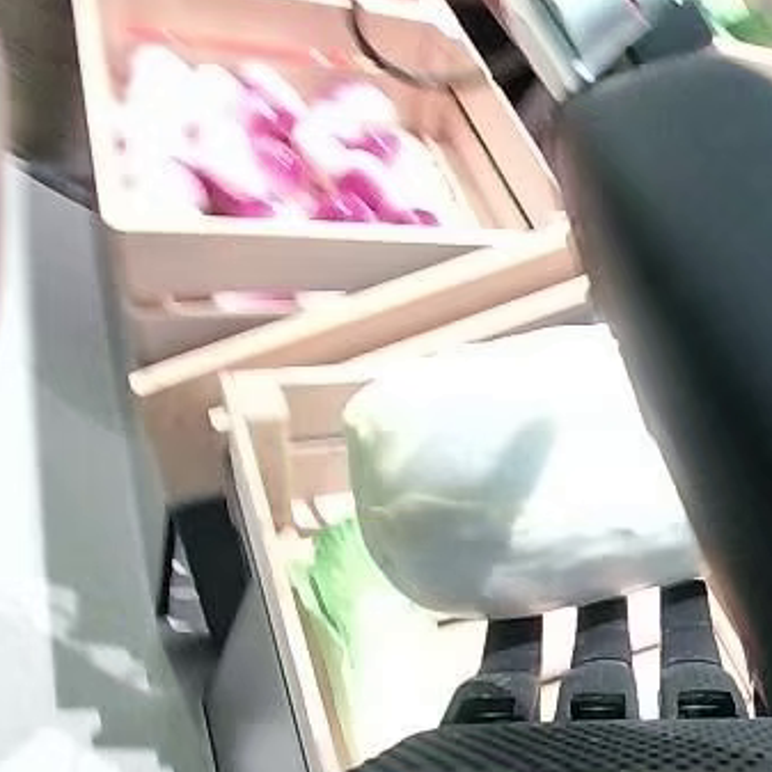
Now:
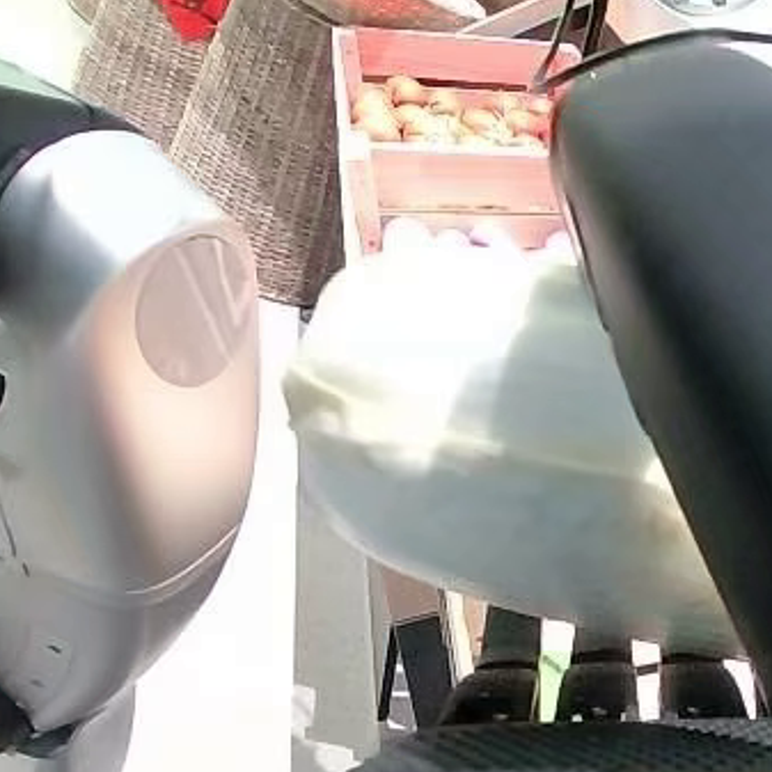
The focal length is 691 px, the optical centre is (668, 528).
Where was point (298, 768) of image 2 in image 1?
[67, 675]
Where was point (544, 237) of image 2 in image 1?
[327, 84]
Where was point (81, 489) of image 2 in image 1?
out of view
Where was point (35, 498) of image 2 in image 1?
out of view
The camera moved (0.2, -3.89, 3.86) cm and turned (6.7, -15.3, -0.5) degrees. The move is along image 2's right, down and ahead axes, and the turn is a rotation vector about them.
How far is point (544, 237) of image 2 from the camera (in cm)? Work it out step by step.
In image 1: (327, 84)
Lens distortion: small
Corrected for the turn = (327, 84) rotated by (-6.7, 15.3, 0.5) degrees = (550, 220)
Shift in y = 220 − 237 = -17 px
Pixels from centre = 220 − 528 = -308 px
Depth = (focal length × move down − pixels from centre × move ahead) / shift = (691 × (-3.89) − (-308) × 3.86) / (-17) = (-2687.99 − (-1188.88)) / (-17) = -1499.11 / (-17) = 88.2 cm
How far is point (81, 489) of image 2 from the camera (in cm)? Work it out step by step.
In image 1: out of view, so can't triangulate
Estimated depth ≈ 26.0 cm
